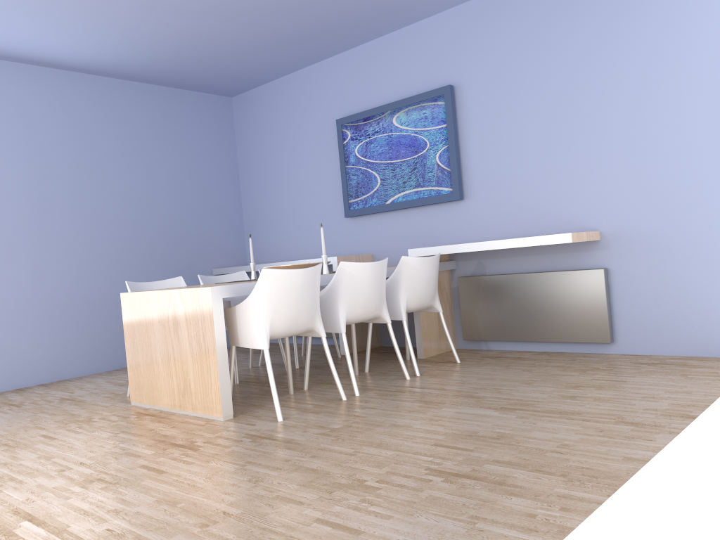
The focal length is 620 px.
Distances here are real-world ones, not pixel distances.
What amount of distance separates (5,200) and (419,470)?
439 centimetres

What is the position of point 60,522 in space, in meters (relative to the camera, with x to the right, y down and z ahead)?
(-1.01, 0.85, 2.10)

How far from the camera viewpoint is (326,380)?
4234 millimetres

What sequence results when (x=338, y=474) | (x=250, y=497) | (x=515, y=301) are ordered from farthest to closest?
(x=515, y=301) → (x=338, y=474) → (x=250, y=497)

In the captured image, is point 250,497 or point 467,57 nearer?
point 250,497

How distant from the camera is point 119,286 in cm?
576

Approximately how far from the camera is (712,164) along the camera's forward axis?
376 cm

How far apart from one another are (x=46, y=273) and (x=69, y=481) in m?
3.25

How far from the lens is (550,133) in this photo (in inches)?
174

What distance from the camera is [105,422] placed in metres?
3.55

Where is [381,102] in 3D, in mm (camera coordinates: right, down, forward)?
(187, -1462, 5437)

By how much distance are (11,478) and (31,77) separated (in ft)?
12.7

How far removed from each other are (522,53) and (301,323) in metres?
2.62

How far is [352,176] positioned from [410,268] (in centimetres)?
173

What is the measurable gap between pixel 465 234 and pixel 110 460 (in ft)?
10.3

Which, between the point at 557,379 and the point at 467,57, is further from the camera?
the point at 467,57

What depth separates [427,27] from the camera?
5061 mm

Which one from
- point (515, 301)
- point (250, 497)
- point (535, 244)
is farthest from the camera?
point (515, 301)

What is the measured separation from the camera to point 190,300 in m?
3.45

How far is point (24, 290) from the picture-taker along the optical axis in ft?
16.9

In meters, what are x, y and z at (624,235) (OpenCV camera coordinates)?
(1.75, -0.23, 4.13)

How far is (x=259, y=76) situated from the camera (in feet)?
20.3

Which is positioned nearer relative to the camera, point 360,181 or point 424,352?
point 424,352
